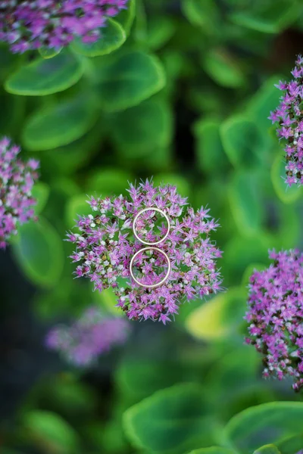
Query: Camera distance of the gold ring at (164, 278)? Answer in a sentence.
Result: That's 40.1 cm.
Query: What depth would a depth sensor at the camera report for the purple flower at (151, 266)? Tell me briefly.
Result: 40.5 cm, roughly.
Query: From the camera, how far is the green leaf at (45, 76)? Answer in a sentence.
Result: The green leaf at (45, 76) sits about 51.4 cm away.
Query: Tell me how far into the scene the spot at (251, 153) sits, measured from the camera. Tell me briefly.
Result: 54.9 cm, roughly.
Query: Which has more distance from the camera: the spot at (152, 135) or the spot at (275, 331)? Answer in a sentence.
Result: The spot at (152, 135) is further.
